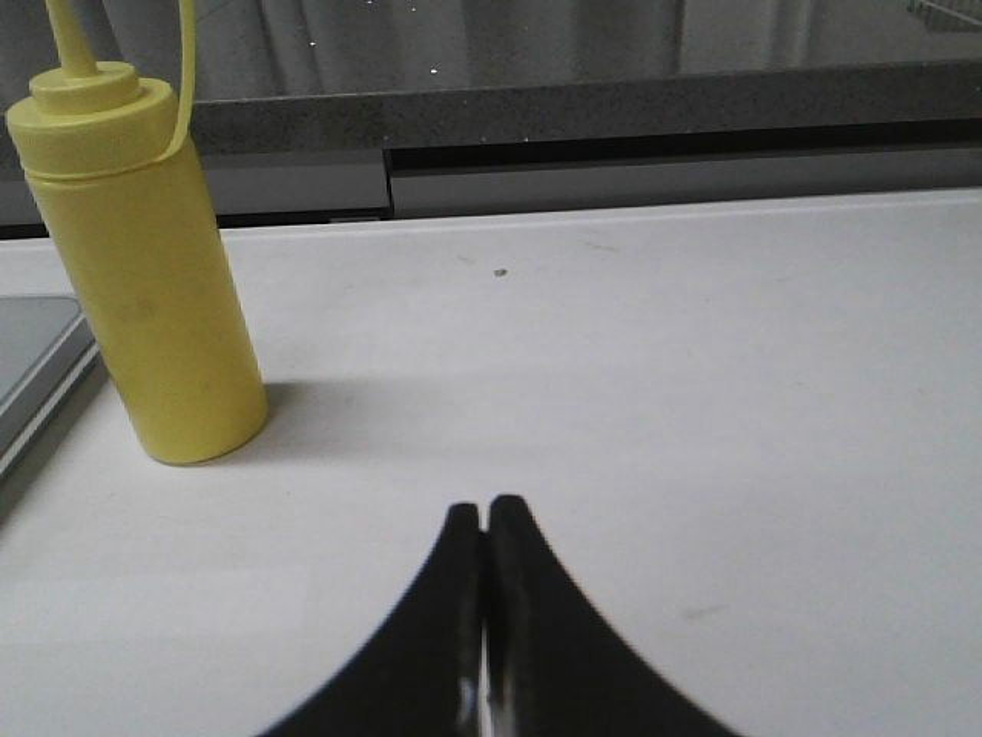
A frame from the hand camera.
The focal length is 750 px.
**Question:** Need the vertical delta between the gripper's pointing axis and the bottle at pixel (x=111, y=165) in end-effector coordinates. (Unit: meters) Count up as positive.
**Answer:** 0.038

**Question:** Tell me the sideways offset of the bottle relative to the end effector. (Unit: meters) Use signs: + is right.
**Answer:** -0.138

